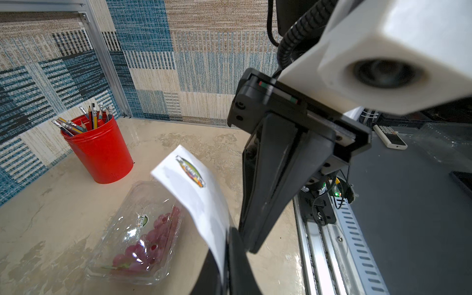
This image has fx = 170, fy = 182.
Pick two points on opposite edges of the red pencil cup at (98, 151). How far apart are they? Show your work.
True size ≈ 14.9 cm
Edge pixels: (90, 130), (112, 182)
Size in the image = √((112 − 90)² + (182 − 130)²) = 56 px
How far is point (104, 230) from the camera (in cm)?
35.8
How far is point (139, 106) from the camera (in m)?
0.78
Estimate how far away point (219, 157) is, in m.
0.53
